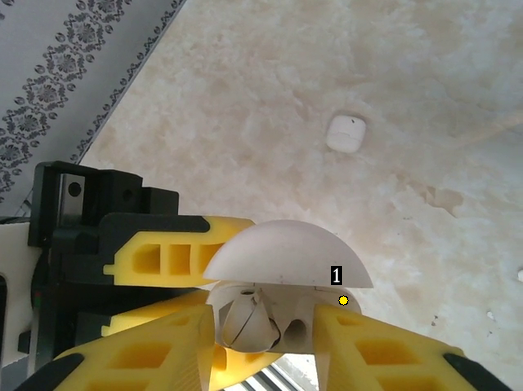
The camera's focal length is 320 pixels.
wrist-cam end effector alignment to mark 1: 0.9 in to the right and 0.2 in up
